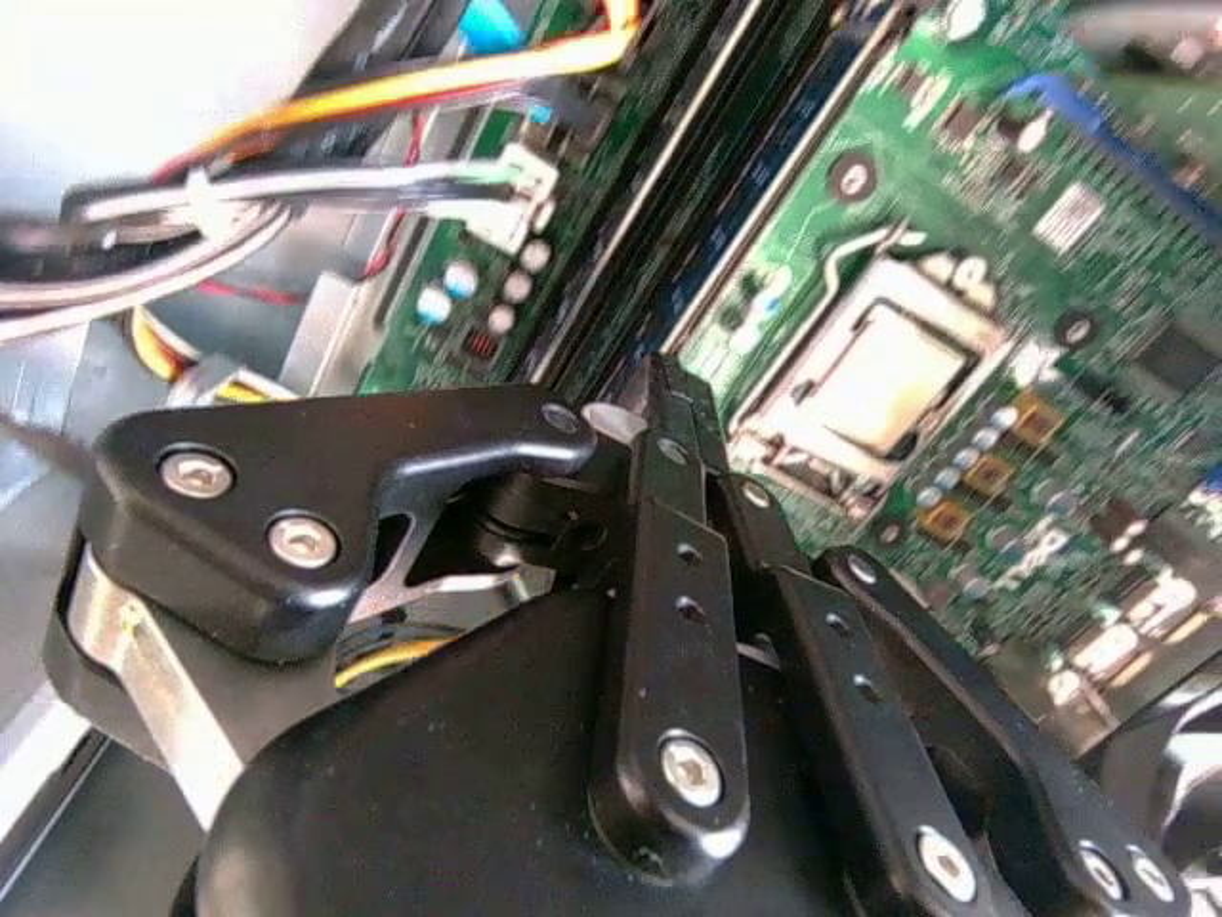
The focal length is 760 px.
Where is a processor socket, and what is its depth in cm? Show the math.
Position in the image: (902, 352)
Endpoints: (784, 484), (950, 291)
Size in pixels = √((950 - 784)² + (484 - 291)²) = 255 px
Real size ≈ 6.7 cm
Distance from the camera = focal length · real size / size in pixels = 760 · 6.7 / 255 = 20.0 cm
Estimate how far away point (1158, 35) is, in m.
0.121
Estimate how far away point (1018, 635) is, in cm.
25.2
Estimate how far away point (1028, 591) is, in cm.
24.3
